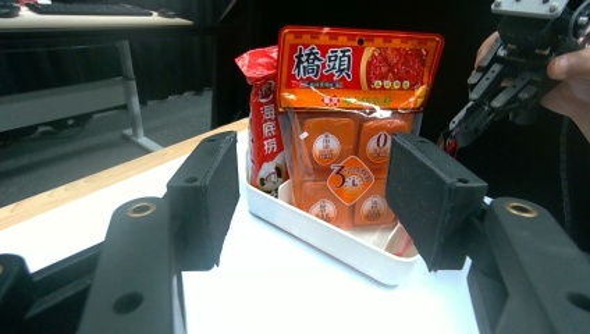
distance camera to the surface at [475, 249]: 76 mm
the surface at [551, 85] depth (from camera): 284 mm
farther item, the surface at [189, 112] vs the surface at [472, 312]: The surface at [189, 112]
depth at the surface at [220, 309]: 281 mm
the surface at [201, 109] depth beyond the surface at [29, 130]: 609 mm
